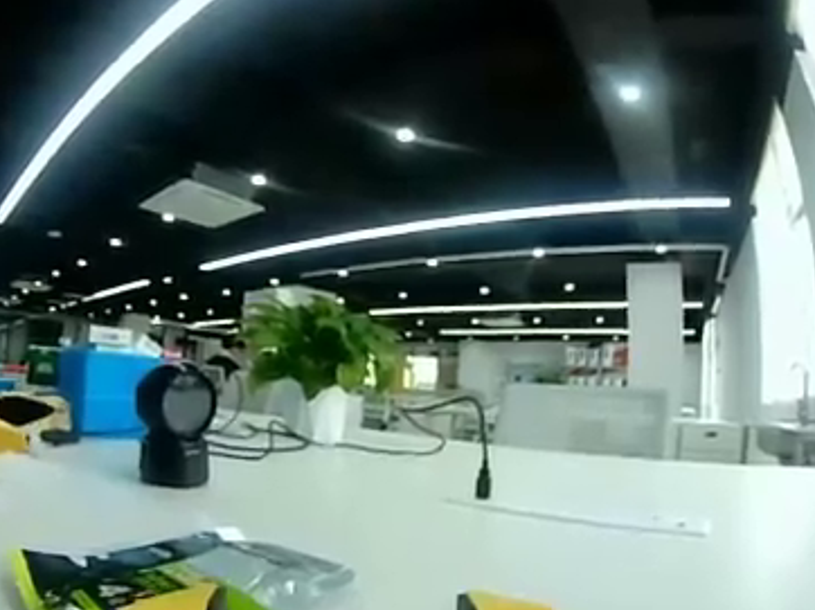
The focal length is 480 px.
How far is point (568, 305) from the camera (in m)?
4.927
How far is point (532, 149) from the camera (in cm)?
318.4
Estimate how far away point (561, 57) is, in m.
2.220
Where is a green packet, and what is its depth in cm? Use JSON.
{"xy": [73, 593], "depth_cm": 17.7}
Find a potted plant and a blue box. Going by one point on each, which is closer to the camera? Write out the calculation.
Potted plant: pixel (323, 345), depth ≈ 96.1 cm
Blue box: pixel (97, 379), depth ≈ 71.3 cm
Comparison: 71.3 < 96.1
Closer to the camera: blue box
